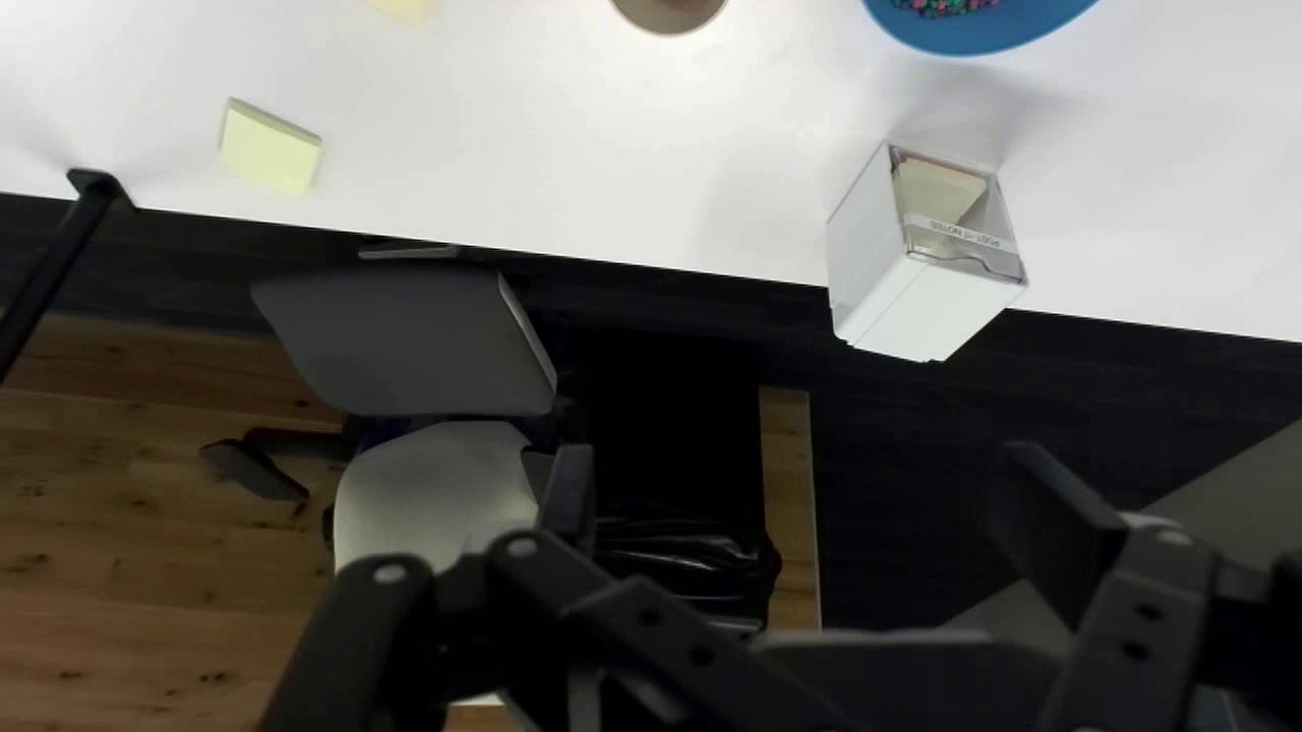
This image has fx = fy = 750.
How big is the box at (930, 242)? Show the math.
Physical span ≈ 17.2 cm
Edge pixels: (898, 356), (953, 163)
Span in the image = sqrt((953 - 898)^2 + (356 - 163)^2) = 201 px
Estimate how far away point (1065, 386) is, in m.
2.237
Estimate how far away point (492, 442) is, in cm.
167.1
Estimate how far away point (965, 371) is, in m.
2.228
